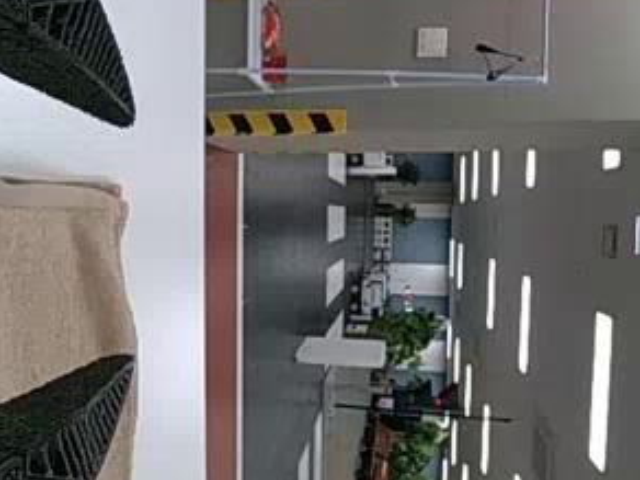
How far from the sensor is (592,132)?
6.927 feet

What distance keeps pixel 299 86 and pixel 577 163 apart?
3.52m

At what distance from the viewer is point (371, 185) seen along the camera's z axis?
417.86 inches

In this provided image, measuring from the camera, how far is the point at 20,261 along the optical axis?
0.992ft

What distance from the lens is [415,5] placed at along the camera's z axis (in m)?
2.01

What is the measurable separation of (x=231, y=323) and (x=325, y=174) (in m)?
3.77

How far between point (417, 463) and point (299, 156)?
8.80 metres

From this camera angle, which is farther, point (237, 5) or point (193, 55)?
point (237, 5)

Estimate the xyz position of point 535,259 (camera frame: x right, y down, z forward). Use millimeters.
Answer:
(2647, 241, 5801)

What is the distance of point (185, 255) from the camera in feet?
1.82

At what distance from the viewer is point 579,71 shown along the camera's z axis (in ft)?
6.24

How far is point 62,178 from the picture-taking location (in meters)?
0.35

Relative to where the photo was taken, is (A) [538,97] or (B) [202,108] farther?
(A) [538,97]

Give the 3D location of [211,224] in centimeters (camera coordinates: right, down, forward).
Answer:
(-63.5, -9.0, 278.3)

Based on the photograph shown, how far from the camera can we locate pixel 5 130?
0.986 feet

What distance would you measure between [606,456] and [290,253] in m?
3.13

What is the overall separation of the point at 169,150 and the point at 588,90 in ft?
6.34

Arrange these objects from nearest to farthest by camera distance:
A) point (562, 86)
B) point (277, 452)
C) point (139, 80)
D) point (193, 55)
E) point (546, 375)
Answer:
point (139, 80), point (193, 55), point (562, 86), point (277, 452), point (546, 375)

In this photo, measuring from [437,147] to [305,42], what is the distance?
959 millimetres

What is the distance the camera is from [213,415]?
2.94 metres

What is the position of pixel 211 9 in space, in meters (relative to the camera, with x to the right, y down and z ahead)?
(-0.495, -1.053, 2.156)

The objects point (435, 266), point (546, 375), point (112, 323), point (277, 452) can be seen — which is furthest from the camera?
point (435, 266)

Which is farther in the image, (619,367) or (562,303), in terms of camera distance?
(562,303)
